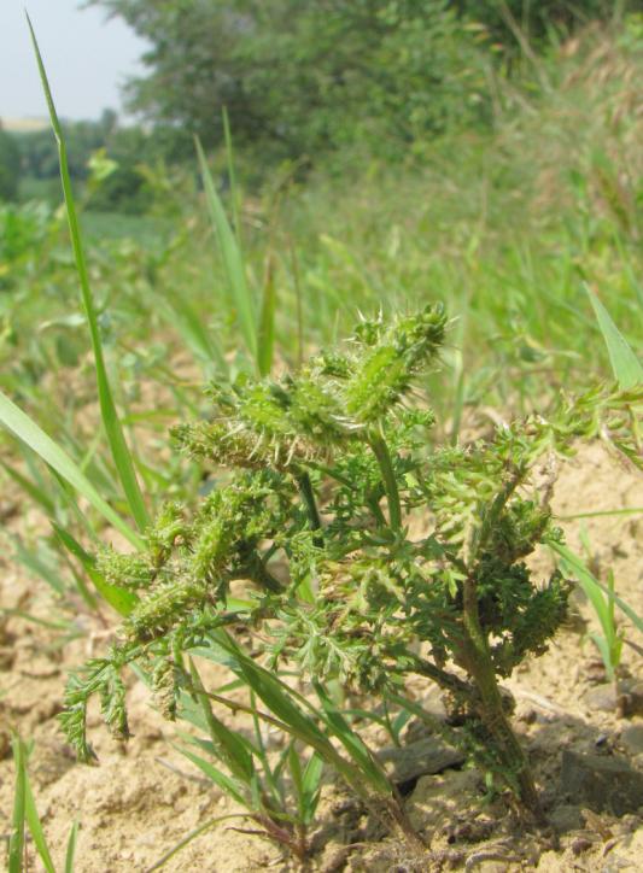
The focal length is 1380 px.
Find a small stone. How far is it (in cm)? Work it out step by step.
Position in the image: (419, 760)
Edge pixels: (384, 765), (462, 754)
Apparent span = √((462 − 384)² + (765 − 754)²) = 79 px
Physical span ≈ 2.9 cm
Distance = focal length × physical span / apparent span = 1380 × 2.9 / 79 = 50.7 cm
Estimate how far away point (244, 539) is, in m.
0.417
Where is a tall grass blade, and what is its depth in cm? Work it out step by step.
Position in the image: (92, 318)
Edge pixels: (27, 15), (139, 528)
Apparent span = √((139 − 27)² + (528 − 15)²) = 525 px
Physical span ≈ 19.0 cm
Distance = focal length × physical span / apparent span = 1380 × 19.0 / 525 = 49.9 cm
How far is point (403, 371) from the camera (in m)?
0.382
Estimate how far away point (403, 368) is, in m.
0.382
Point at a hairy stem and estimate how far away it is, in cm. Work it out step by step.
Position in the image: (495, 702)
Edge pixels: (466, 581), (536, 820)
Apparent span = √((536 − 466)² + (820 − 581)²) = 249 px
Physical span ≈ 7.8 cm
Distance = focal length × physical span / apparent span = 1380 × 7.8 / 249 = 43.2 cm
